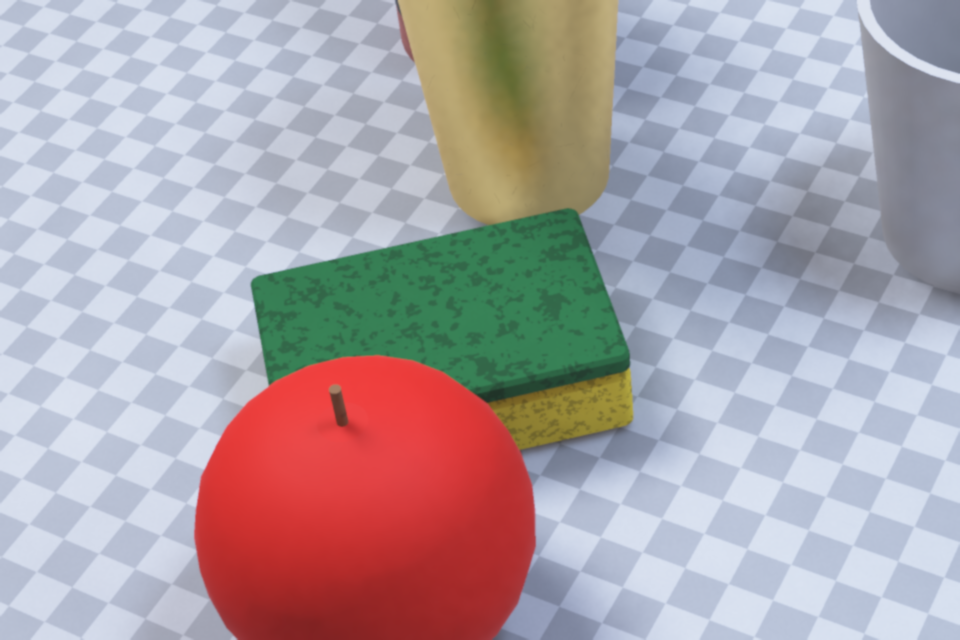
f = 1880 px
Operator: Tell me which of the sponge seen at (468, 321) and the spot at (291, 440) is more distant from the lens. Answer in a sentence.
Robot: Between the spot at (291, 440) and the sponge seen at (468, 321), the one that lies farther from the camera is the sponge seen at (468, 321).
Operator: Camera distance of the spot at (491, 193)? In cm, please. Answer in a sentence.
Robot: From the lens, the spot at (491, 193) is about 50.6 cm away.
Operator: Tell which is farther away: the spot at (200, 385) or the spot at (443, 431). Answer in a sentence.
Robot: Between the spot at (443, 431) and the spot at (200, 385), the one that lies farther from the camera is the spot at (200, 385).
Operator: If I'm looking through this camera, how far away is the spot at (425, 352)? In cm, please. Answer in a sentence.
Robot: The spot at (425, 352) has a depth from the camera of 45.0 cm.
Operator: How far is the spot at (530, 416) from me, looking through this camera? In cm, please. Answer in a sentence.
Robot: The distance between the lens and the spot at (530, 416) is 45.0 cm.
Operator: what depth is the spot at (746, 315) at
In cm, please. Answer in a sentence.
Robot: From where the picture was taken, the spot at (746, 315) is about 48.4 cm away.
